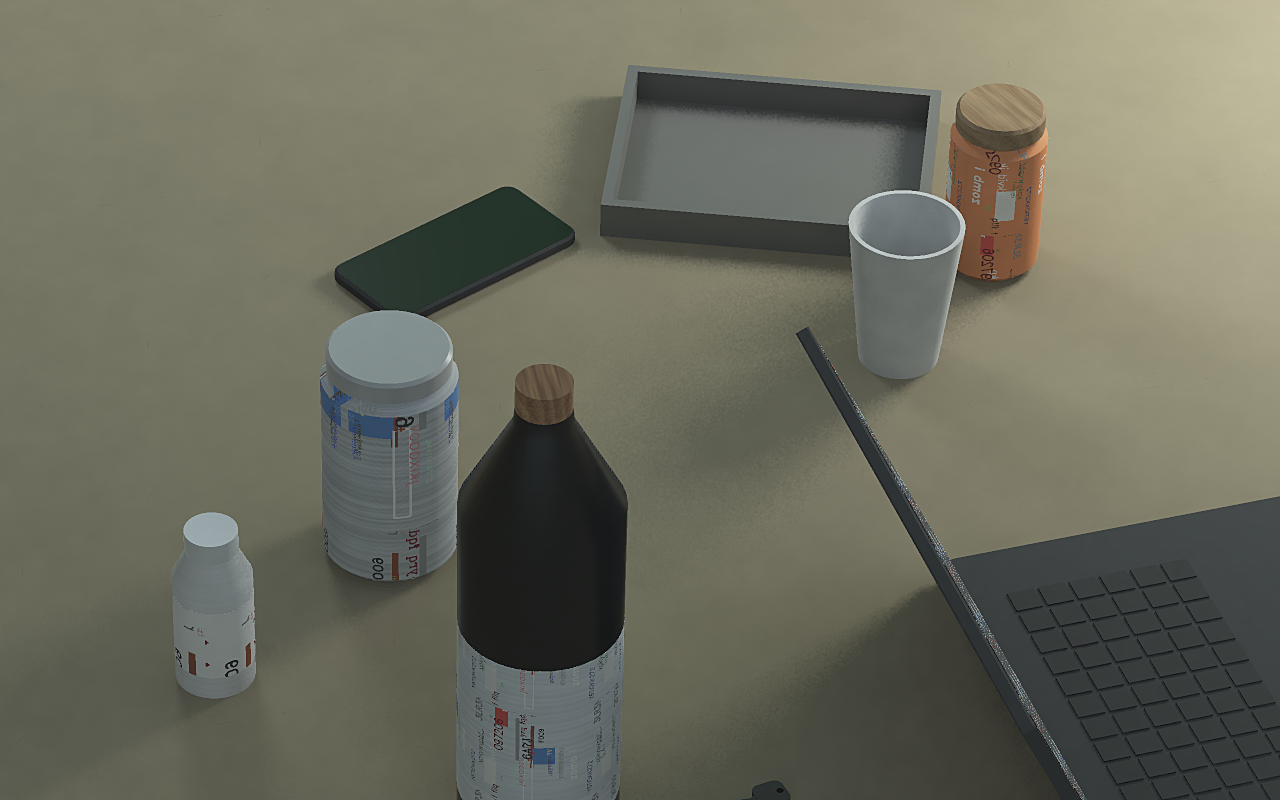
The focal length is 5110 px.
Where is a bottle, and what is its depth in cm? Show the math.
Pixel: (213, 610)
Endpoints: (173, 606), (253, 603)
Apparent span = √((253 - 173)² + (606 - 603)²) = 80 px
True span ≈ 4.4 cm
Depth = focal length · true span / apparent span = 5110 · 4.4 / 80 = 281.1 cm
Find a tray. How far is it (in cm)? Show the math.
Pixel: (760, 157)
Endpoints: (611, 150), (932, 176)
Apparent span = √((932 - 611)² + (176 - 150)²) = 322 px
True span ≈ 20.4 cm
Depth = focal length · true span / apparent span = 5110 · 20.4 / 322 = 323.7 cm
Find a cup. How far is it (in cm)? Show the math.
Pixel: (903, 279)
Endpoints: (907, 190), (907, 378)
Apparent span = 378 - 190 = 188 px
True span ≈ 11.4 cm
Depth = focal length · true span / apparent span = 5110 · 11.4 / 188 = 309.9 cm
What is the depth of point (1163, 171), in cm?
328.0
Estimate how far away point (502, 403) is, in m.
3.07
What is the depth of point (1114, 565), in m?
2.95
